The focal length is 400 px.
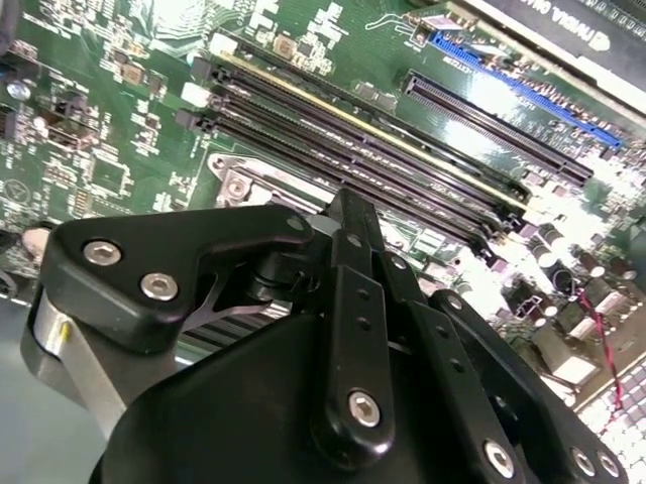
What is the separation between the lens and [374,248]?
0.13 metres

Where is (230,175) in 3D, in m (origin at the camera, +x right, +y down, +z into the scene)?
(-0.041, -0.029, 0.182)

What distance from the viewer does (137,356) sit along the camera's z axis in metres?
0.07

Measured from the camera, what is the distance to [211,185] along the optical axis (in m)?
0.19

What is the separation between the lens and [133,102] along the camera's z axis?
17.2cm

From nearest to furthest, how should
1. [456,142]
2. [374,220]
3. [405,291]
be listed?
[405,291]
[374,220]
[456,142]

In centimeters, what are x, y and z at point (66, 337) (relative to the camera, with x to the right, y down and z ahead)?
(-4.8, 1.9, 7.4)

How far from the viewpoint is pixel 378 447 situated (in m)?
0.06

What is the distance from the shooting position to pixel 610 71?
95 mm

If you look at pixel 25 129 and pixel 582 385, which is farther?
pixel 582 385

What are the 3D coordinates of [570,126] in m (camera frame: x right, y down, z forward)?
(0.107, -0.048, 0.170)

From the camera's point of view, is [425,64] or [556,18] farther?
[425,64]

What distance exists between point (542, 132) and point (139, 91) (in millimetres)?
174

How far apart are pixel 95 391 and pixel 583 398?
22.4 cm

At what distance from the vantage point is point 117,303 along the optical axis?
68 mm

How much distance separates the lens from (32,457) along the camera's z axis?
0.17 m

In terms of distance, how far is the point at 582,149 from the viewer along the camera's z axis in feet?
0.57

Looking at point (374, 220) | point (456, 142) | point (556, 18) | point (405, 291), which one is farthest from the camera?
point (456, 142)

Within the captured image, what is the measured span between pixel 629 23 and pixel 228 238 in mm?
166

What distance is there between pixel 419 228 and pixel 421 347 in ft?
0.37

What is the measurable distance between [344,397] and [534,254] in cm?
17.0

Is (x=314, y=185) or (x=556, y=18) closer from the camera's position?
(x=556, y=18)

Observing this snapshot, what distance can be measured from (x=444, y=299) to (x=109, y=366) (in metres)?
0.09
